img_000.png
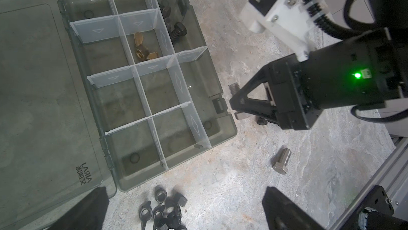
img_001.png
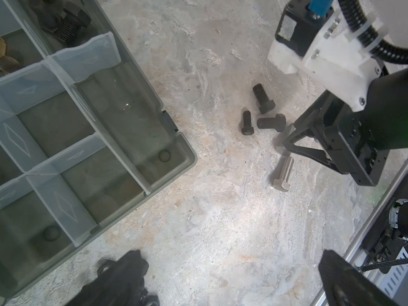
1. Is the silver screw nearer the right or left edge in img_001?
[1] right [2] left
[1]
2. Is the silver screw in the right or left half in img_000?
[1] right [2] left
[1]
